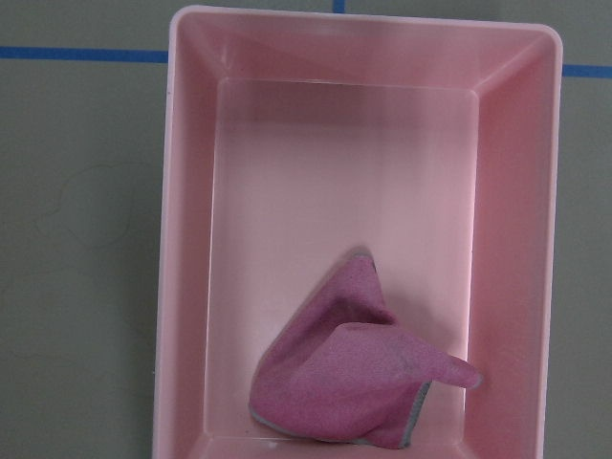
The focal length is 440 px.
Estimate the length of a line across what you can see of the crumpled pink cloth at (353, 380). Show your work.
Real size: about 14.3 cm
Endpoints: (292, 315), (409, 440)
Apparent size = sqrt((409 - 292)^2 + (440 - 315)^2) = 171 px
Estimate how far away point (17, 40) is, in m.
0.37
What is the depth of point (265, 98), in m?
0.37
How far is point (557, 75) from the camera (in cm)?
27.8
